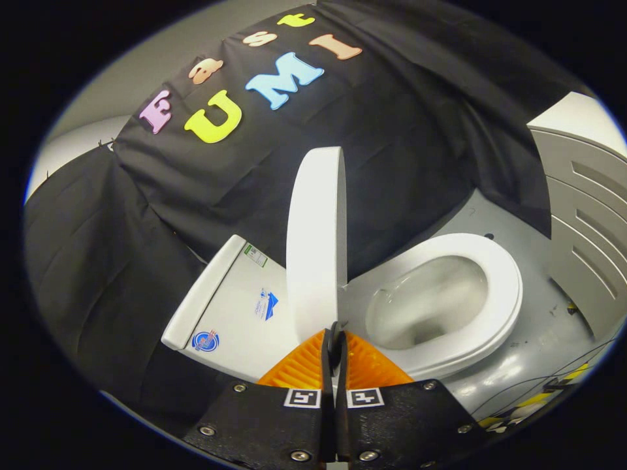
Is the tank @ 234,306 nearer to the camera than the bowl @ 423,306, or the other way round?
The tank is the nearer one.
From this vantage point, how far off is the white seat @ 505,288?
About 8.8 inches from the camera.
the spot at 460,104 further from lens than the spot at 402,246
No.
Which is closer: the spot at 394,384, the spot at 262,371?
Pretty sure it's the spot at 394,384.
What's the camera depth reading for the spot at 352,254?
Roughly 47.2 inches.
